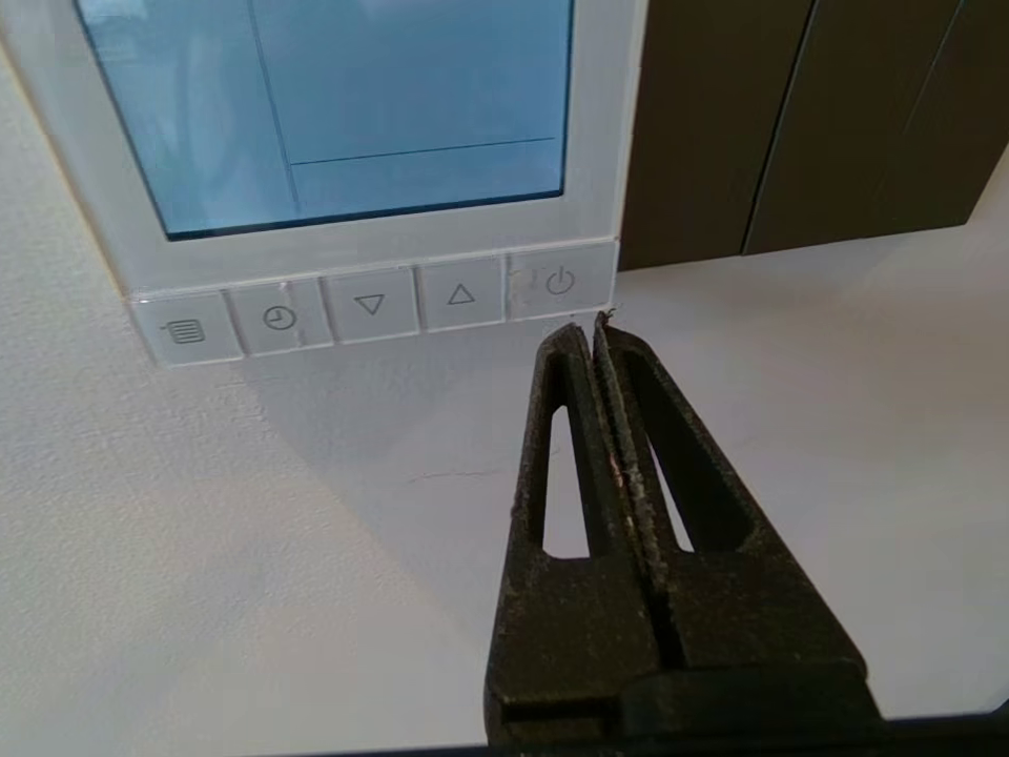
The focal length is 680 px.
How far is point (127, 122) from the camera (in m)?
0.093
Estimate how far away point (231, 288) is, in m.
0.113
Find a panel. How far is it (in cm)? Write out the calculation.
Position in the image: (354, 248)
Opposite edges: (69, 182), (625, 182)
Span in the image = 625 - 69 = 556 px
Real span ≈ 8.5 cm
Depth = focal length × real span / span in the image = 680 × 8.5 / 556 = 10.4 cm
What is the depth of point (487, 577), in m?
0.209
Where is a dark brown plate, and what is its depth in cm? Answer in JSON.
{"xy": [819, 115], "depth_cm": 12.1}
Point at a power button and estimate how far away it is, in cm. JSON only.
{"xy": [559, 281], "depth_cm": 12.4}
